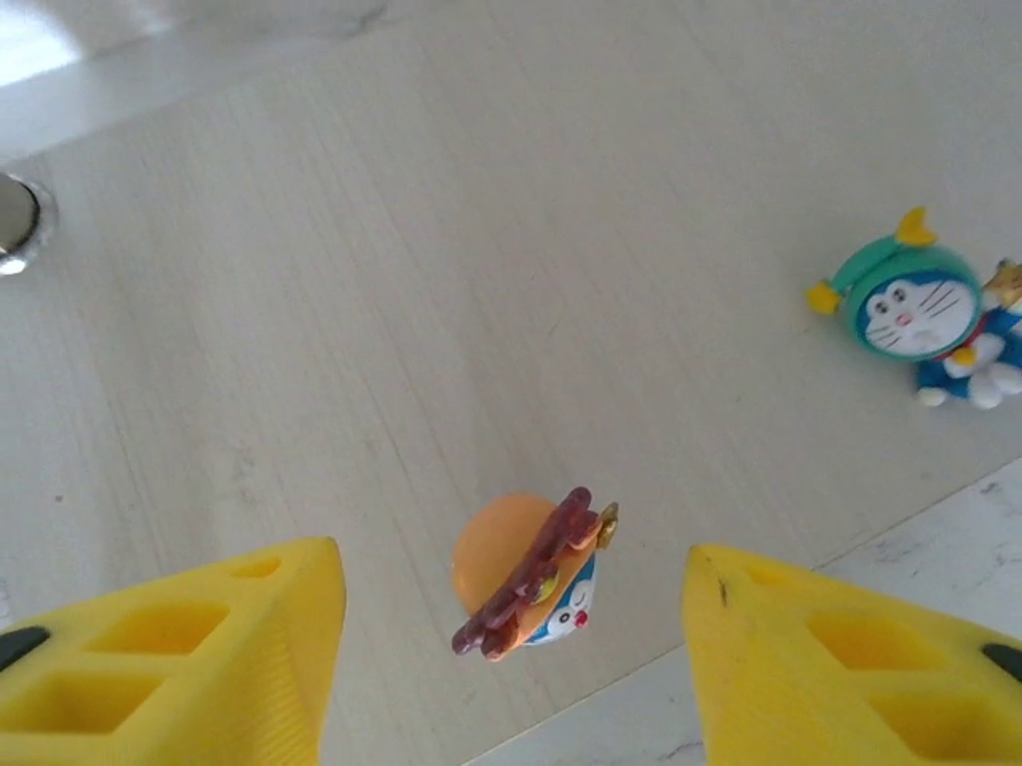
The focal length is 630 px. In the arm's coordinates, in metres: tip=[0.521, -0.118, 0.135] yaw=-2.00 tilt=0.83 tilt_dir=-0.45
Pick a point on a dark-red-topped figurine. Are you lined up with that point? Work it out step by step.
Dark-red-topped figurine: at (535, 575)
Going straight down, the gripper lands at: (513, 576)
Offset right in the image: about 0.003 m
Offset up in the image: about 0.000 m
Image right, in the arm's axes = (cos(yaw), sin(yaw)) = (cos(-2.00), sin(-2.00)) = (-0.416, -0.909)
Image up, in the arm's axes = (-sin(yaw), cos(yaw)) = (0.909, -0.416)
Move = offset right * image right + offset up * image up = 0.003 * (-0.416, -0.909) + 0.000 * (0.909, -0.416) = (-0.001, -0.003) m
New position = tip + move = (0.521, -0.118) + (-0.001, -0.003) = (0.520, -0.121) m
Length of the move = sqrt((-0.001)^2 + (-0.003)^2) = 0.003 m
Lined up (within 0.02 m)? 0.003 < 0.02, so yes
